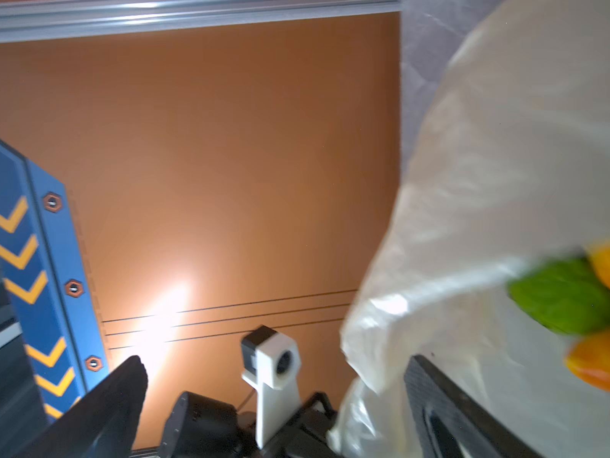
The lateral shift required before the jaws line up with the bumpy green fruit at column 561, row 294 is 24.3 centimeters to the right.
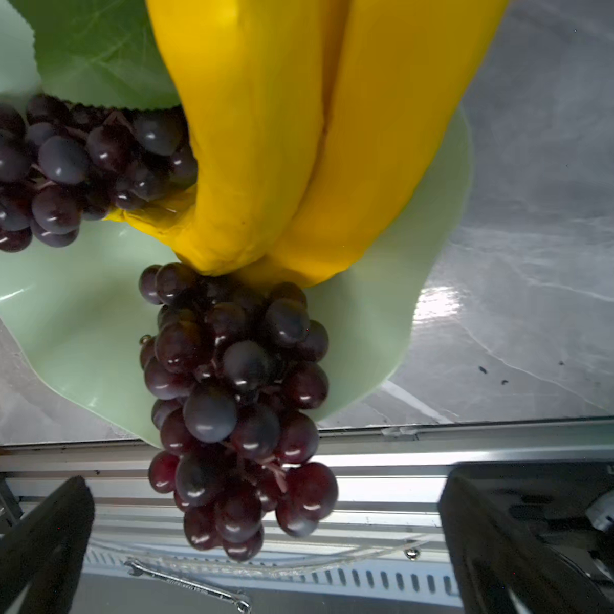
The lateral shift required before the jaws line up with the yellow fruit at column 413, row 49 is 3.0 centimeters to the right.
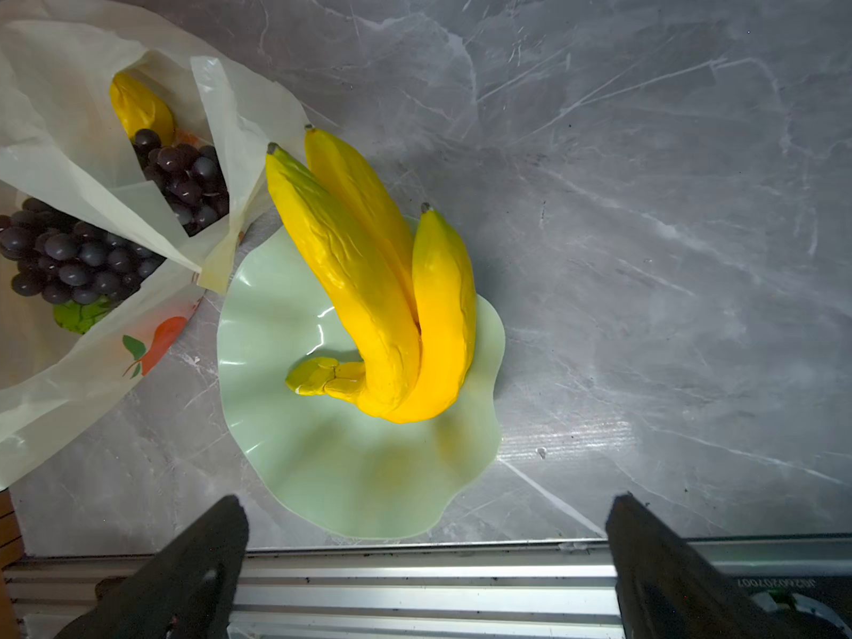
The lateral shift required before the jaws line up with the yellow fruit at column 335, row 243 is 4.3 centimeters to the left.
